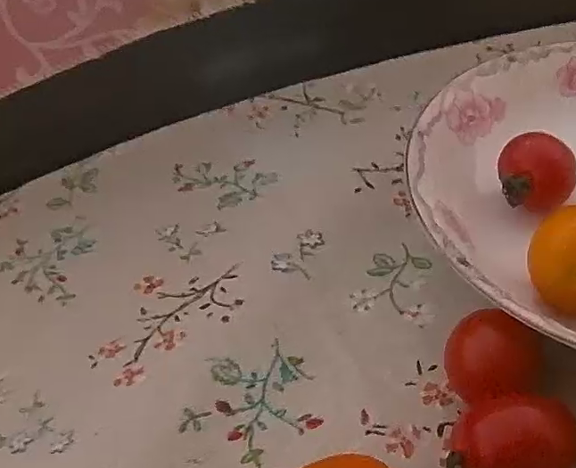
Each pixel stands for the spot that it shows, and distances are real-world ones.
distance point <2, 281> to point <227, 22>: 15.7 cm
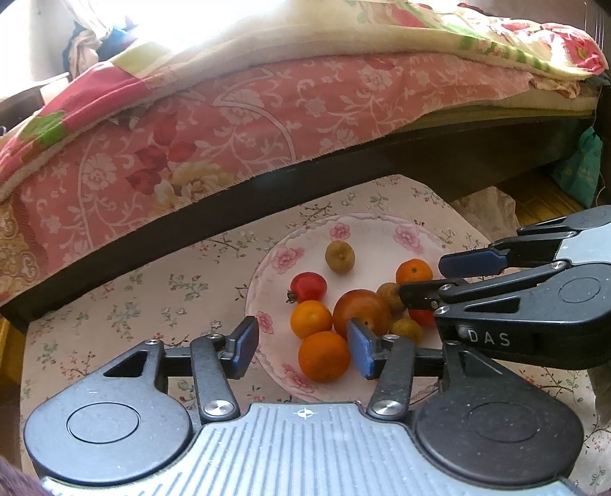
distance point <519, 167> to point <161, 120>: 71.5 cm
